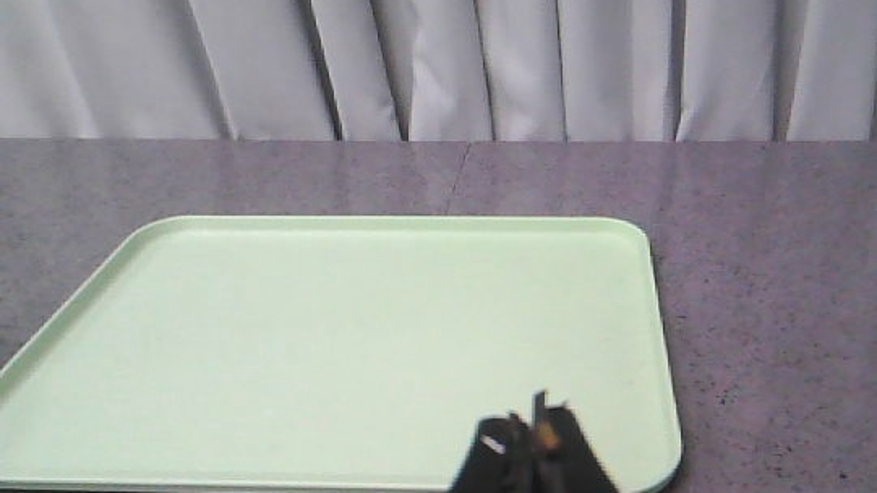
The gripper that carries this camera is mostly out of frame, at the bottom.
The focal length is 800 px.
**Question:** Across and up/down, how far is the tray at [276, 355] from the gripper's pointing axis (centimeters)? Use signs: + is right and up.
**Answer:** -14.6, -15.0

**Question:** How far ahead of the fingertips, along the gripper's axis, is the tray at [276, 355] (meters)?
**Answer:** 0.324

